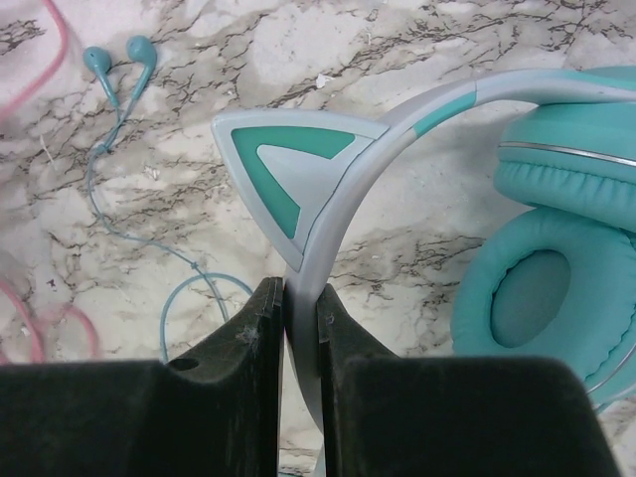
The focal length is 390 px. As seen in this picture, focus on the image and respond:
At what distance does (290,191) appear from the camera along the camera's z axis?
12.1 centimetres

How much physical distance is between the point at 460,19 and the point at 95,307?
0.294 meters

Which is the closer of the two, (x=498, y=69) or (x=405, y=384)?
(x=405, y=384)

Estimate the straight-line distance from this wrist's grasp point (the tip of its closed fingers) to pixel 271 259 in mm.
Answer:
99

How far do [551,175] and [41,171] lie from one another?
1.000 feet

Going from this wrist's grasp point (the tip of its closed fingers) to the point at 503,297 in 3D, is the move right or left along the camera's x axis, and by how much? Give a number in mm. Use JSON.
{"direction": "right", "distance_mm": 80}

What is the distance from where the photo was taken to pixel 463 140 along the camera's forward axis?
21.5 cm

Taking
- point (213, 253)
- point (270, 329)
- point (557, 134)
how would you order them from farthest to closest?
point (213, 253) → point (557, 134) → point (270, 329)

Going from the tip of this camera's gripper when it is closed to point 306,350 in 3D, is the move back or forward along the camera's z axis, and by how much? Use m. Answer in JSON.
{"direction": "back", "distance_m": 0.019}

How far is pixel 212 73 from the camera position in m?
0.235

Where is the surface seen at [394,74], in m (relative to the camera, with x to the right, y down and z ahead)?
(0.041, -0.093, 0.217)

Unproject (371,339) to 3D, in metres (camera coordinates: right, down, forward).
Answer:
(0.011, 0.022, 0.089)

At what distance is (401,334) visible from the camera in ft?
0.773

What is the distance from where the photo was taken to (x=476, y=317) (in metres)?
0.160

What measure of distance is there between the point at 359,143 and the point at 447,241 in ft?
0.415

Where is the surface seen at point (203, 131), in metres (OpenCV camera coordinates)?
(-0.073, -0.068, 0.241)

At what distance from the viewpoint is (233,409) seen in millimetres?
54

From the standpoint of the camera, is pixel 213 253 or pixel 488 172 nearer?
pixel 488 172

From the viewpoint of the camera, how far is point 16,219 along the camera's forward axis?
10.83 inches

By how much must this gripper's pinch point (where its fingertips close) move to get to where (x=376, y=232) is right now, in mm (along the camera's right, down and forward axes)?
(38, -25, 81)

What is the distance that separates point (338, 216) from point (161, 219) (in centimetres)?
17.1

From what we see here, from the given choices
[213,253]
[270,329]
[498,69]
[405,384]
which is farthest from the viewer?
[213,253]

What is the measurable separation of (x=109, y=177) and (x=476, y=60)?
236 mm

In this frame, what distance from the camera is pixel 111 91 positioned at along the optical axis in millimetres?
248

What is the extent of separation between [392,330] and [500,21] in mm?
181

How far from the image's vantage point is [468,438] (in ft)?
0.097

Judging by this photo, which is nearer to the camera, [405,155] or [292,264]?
[292,264]
